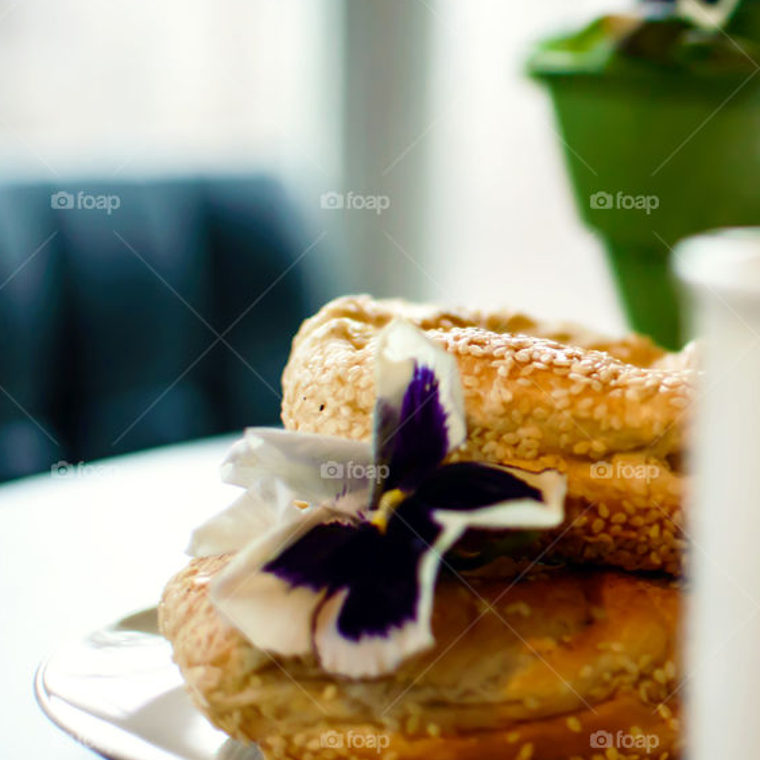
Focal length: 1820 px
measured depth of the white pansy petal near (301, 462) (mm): 350
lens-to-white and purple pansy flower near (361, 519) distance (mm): 351
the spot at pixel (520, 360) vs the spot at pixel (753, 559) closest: spot at pixel (753, 559)
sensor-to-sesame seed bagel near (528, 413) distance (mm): 375
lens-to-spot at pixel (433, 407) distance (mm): 353
